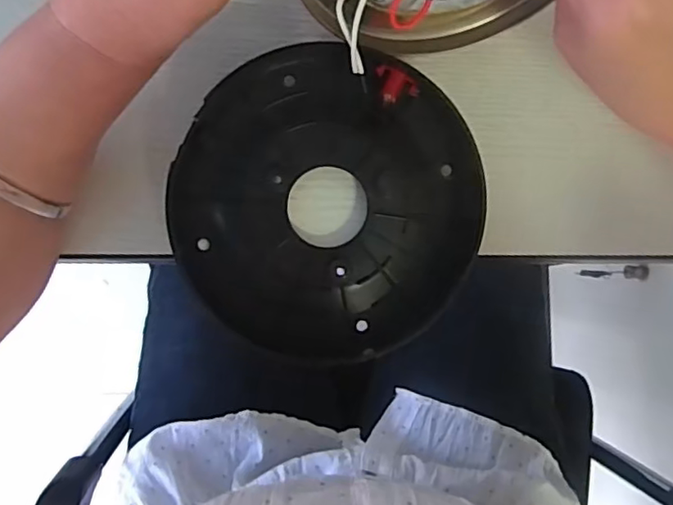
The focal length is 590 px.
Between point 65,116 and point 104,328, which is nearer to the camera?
point 65,116

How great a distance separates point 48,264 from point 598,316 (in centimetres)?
78.1

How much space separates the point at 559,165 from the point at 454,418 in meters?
0.28

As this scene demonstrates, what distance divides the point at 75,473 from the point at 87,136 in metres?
0.30

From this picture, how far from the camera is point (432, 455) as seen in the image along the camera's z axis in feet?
1.65

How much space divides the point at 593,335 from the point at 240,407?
23.09 inches

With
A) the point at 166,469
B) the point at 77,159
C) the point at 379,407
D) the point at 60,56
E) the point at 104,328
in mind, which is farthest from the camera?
the point at 104,328

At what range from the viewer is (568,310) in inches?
36.26

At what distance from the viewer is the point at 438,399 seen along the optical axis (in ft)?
1.73

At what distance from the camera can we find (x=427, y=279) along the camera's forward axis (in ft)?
0.98

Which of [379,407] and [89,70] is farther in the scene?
[379,407]

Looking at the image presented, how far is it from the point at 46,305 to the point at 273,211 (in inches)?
23.31

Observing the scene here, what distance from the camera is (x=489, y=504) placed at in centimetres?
45.1

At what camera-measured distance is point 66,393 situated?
615 millimetres

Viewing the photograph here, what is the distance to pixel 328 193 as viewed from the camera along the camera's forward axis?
292mm

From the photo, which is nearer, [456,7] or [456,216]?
[456,7]

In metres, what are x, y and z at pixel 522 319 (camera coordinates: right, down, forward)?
(0.170, 0.061, 0.539)

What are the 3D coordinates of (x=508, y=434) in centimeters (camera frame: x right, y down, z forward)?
(14.8, 15.6, 50.7)

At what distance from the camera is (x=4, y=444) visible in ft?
1.60

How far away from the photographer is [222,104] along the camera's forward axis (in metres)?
0.27

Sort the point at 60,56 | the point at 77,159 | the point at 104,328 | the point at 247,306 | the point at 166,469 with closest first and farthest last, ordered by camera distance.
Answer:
the point at 60,56
the point at 77,159
the point at 247,306
the point at 166,469
the point at 104,328

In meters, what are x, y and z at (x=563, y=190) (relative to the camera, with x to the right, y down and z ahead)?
(0.117, -0.032, 0.305)

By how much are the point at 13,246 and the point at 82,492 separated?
0.25 m
